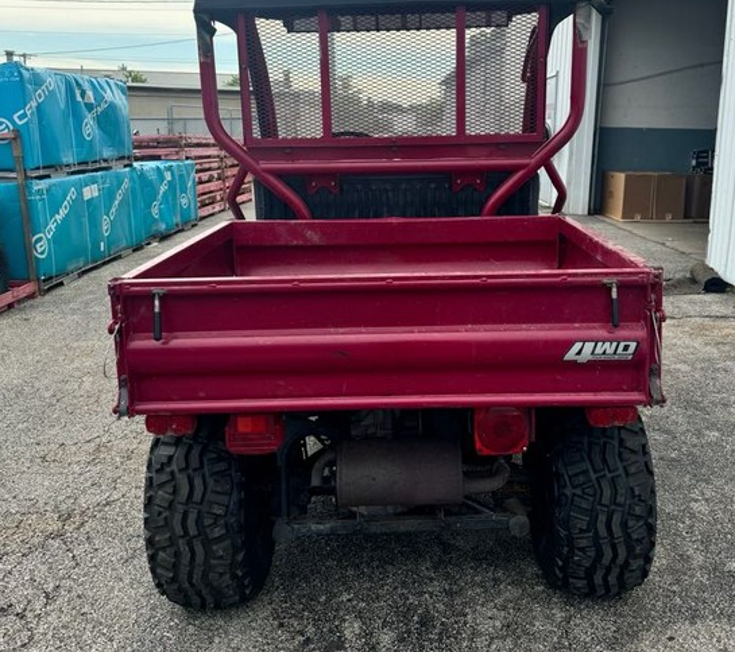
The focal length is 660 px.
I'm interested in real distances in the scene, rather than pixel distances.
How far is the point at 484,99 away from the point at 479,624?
2.45m

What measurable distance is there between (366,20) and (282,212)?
117cm

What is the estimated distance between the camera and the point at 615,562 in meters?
2.34

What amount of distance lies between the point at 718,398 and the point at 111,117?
26.5ft

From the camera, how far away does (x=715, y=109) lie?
37.5ft

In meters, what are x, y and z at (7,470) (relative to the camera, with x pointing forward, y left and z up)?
(3.74, 1.90, -0.75)

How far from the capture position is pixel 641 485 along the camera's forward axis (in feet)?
7.41

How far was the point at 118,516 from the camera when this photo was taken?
3.26 meters

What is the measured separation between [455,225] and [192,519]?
180cm

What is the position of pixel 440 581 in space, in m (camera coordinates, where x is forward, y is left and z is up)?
(2.63, -0.28, -0.95)

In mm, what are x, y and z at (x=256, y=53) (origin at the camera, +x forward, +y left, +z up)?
(3394, 586, 1443)

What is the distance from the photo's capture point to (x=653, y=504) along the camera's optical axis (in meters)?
2.30

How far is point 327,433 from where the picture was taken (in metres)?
2.43

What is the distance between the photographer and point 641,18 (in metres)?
10.9

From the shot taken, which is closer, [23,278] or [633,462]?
[633,462]

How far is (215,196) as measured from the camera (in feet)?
46.6

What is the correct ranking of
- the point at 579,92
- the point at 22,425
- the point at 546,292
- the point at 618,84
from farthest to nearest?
the point at 618,84 → the point at 22,425 → the point at 579,92 → the point at 546,292

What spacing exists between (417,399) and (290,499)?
2.58ft

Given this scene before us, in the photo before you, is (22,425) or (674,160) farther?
(674,160)

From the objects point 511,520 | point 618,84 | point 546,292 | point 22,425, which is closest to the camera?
point 546,292

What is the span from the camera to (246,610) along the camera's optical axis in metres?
2.55

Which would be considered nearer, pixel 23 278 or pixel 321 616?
pixel 321 616

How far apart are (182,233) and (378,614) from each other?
33.8ft
